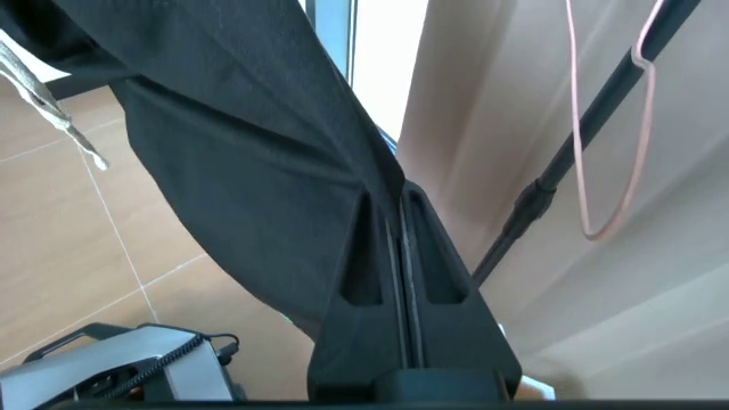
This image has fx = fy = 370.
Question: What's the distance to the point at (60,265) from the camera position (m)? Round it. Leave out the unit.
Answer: 1.17

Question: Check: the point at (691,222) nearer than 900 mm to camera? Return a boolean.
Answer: True

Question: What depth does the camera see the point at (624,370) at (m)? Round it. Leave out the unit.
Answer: 0.76

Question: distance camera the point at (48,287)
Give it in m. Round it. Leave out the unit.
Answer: 1.13

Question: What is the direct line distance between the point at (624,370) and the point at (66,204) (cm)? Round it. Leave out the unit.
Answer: 173

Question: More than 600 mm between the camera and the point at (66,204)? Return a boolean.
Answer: True

